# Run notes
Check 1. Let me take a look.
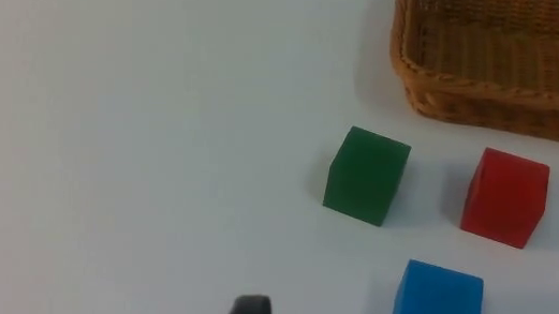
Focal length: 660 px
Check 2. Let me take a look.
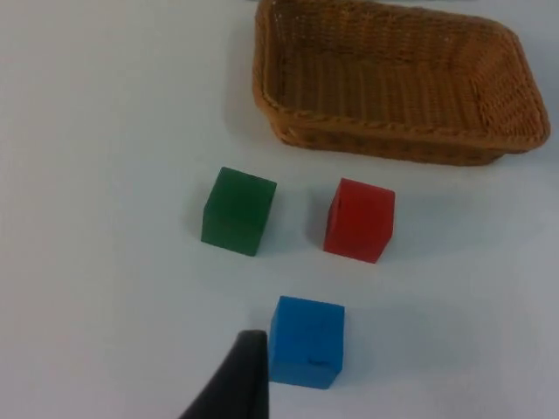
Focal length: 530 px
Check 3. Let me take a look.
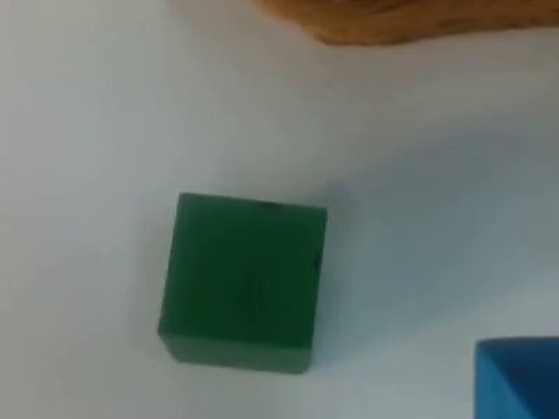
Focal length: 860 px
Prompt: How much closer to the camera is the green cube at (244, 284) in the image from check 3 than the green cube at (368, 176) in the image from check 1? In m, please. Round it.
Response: 0.20

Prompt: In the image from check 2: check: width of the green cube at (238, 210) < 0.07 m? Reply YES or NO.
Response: YES

